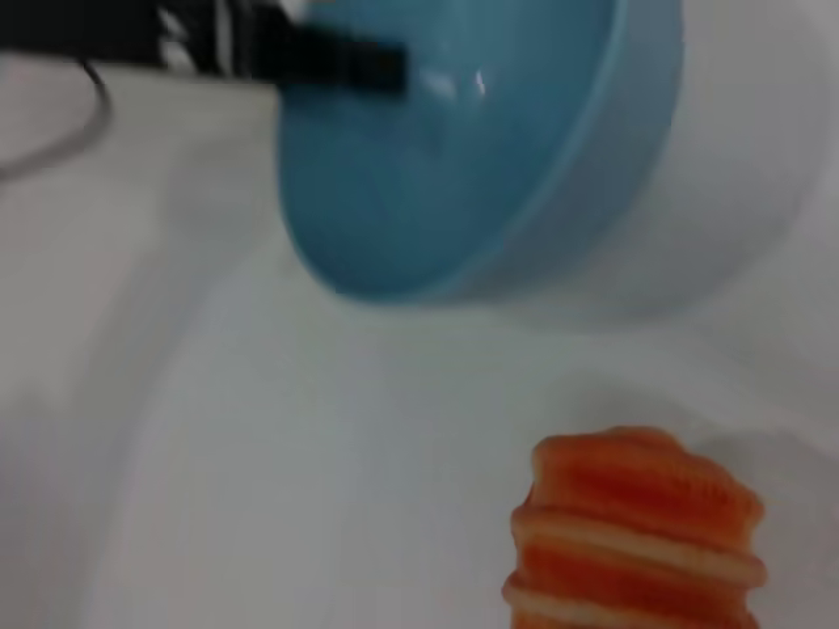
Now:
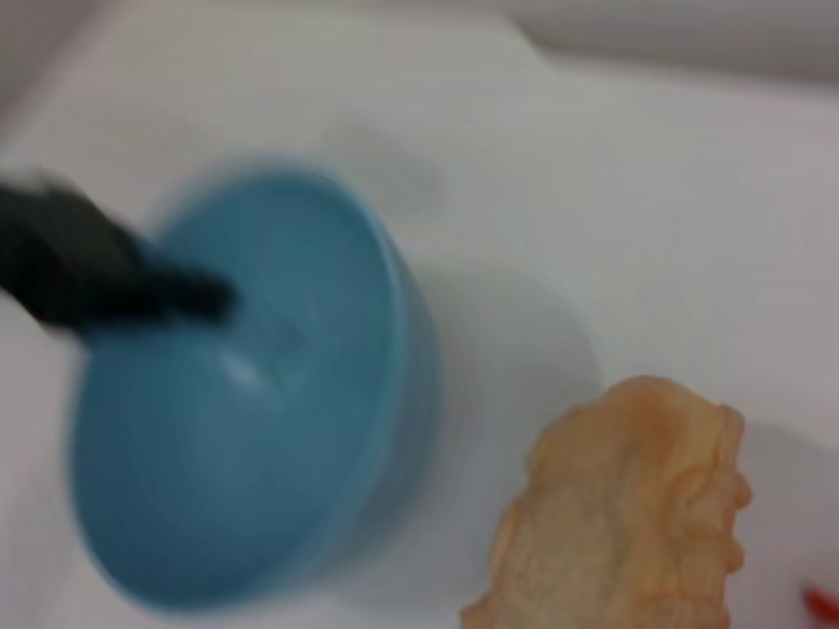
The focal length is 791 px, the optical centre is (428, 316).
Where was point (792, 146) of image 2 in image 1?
out of view
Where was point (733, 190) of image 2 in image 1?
out of view
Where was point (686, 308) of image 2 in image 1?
out of view
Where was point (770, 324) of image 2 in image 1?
out of view
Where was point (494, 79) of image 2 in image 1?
out of view
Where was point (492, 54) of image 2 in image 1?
out of view
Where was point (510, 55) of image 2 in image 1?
out of view
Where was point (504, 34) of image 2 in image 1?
out of view
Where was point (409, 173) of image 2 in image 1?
out of view
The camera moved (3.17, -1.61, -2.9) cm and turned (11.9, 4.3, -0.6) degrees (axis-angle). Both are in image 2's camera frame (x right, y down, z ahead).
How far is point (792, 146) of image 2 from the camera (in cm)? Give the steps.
In image 1: out of view, so can't triangulate
Depth: about 34.5 cm
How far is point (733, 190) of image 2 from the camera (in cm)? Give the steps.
In image 1: out of view, so can't triangulate
Depth: about 34.5 cm
